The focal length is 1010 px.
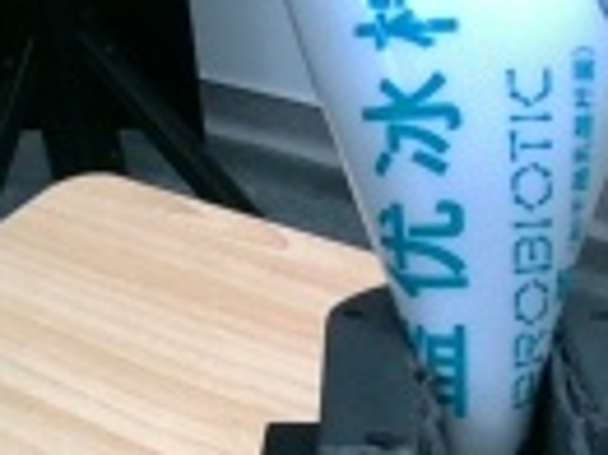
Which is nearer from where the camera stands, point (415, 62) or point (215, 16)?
point (415, 62)

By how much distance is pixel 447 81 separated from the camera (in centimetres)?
7.7

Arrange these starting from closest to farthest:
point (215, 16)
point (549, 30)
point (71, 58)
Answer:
1. point (549, 30)
2. point (71, 58)
3. point (215, 16)

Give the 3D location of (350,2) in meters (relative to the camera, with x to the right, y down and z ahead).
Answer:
(0.004, -0.017, 0.077)

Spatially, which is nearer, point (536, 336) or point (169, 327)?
point (536, 336)

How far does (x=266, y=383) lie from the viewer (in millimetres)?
381

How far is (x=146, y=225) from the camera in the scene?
18.49 inches

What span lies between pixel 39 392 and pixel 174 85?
1.07 metres

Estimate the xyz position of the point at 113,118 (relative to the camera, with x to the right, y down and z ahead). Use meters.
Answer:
(-0.261, -0.149, 1.449)

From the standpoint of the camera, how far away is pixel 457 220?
0.08 metres

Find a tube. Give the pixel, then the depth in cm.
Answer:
[480, 53], 7.6 cm

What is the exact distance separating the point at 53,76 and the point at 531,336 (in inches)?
53.43

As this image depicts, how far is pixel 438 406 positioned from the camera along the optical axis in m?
0.09

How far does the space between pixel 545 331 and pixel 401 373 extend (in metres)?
0.01

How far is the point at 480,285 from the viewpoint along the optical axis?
0.274 ft

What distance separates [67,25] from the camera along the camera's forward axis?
134.5 centimetres

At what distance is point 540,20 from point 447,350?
0.03 m

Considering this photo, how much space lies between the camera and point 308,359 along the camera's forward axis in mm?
388
